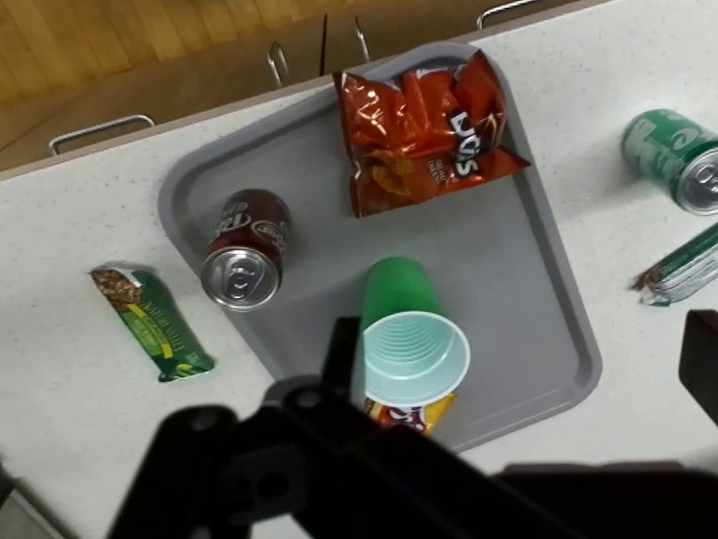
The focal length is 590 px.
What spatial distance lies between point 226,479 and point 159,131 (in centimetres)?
44.0

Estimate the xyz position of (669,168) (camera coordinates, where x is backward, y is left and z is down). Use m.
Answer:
(-0.417, -0.228, -0.074)

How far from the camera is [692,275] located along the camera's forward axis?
1.764 feet

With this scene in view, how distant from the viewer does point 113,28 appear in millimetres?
1252

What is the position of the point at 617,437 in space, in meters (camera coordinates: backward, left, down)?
(-0.675, -0.306, 0.199)

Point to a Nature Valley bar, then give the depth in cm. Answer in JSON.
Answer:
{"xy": [156, 321], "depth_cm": 54.1}

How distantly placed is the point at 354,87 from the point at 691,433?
0.579 meters

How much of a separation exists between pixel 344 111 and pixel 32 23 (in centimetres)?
110.2

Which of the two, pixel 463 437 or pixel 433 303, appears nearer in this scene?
pixel 433 303

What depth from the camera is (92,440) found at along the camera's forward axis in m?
0.640

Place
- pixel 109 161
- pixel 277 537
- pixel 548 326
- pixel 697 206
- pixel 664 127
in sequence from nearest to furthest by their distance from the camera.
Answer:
pixel 697 206 < pixel 664 127 < pixel 109 161 < pixel 548 326 < pixel 277 537

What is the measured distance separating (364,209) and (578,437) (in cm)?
39.7

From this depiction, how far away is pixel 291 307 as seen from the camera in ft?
1.854

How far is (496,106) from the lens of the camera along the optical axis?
16.33 inches

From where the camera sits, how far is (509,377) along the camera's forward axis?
2.029ft

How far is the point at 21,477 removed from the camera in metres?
0.660

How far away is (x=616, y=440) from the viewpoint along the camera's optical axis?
0.678 metres

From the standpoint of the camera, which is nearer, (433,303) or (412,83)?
(412,83)
